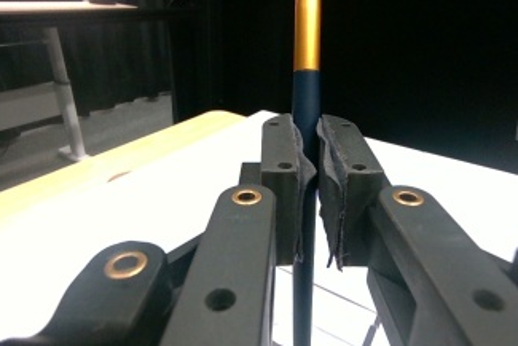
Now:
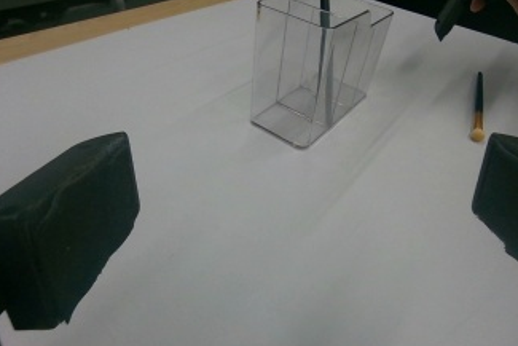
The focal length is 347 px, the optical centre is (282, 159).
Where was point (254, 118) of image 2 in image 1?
out of view
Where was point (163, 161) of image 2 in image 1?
out of view
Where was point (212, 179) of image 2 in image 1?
out of view
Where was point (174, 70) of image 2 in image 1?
out of view
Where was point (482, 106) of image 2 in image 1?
out of view
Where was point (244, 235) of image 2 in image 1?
out of view
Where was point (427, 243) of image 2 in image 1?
out of view
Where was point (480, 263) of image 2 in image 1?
out of view
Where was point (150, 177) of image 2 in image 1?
out of view
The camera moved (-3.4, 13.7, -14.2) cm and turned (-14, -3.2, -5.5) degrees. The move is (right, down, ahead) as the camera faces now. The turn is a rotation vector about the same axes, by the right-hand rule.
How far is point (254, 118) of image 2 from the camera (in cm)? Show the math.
Same point in image 1: out of view, so can't triangulate
Depth ≈ 30.1 cm
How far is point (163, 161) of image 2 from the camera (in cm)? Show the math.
Same point in image 1: out of view, so can't triangulate
Depth ≈ 26.1 cm
